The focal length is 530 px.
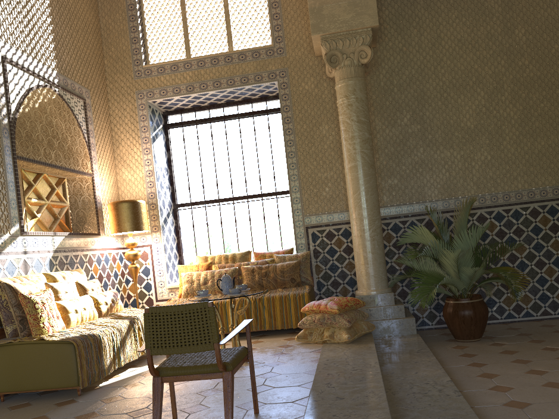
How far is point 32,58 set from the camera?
8.78 metres

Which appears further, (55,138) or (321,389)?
(55,138)

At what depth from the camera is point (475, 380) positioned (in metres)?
6.61

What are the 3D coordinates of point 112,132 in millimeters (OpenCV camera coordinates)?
(-3579, -1641, 11418)

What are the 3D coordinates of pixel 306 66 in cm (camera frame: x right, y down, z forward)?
(54, -289, 1094)

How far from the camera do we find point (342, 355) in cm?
720

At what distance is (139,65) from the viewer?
37.5ft

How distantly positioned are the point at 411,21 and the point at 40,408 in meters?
9.36

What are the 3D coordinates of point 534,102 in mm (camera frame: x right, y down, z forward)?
(4902, -2058, 10303)

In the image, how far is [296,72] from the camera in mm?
10954

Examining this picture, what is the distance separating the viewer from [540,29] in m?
10.4

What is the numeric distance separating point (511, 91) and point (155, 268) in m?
7.98

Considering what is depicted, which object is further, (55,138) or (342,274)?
(342,274)

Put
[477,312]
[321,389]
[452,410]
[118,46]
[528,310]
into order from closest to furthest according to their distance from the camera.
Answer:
[452,410]
[321,389]
[477,312]
[528,310]
[118,46]

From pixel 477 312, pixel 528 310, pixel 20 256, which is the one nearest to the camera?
pixel 20 256

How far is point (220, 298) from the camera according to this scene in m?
7.16

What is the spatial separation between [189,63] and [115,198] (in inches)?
127

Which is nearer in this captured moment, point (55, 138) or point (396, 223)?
point (55, 138)

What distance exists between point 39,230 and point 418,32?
8.00m

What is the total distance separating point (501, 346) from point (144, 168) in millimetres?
7698

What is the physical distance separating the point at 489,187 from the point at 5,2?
8940mm

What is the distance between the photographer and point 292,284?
32.6 feet

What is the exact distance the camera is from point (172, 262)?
38.1ft
